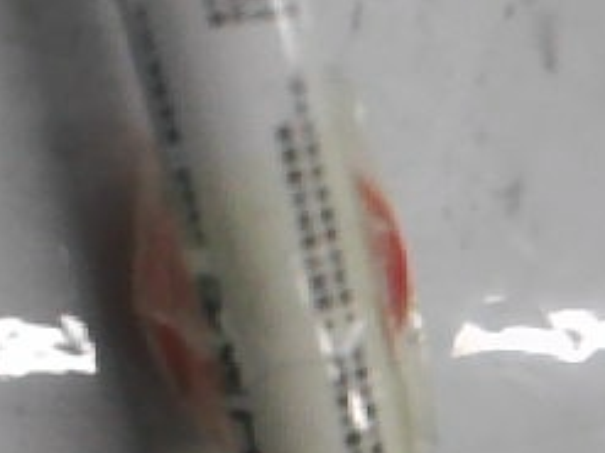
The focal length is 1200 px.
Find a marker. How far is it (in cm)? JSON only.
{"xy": [300, 302], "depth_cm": 10.7}
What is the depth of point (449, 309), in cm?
14.7
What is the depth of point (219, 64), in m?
0.100
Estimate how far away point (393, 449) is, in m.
0.116
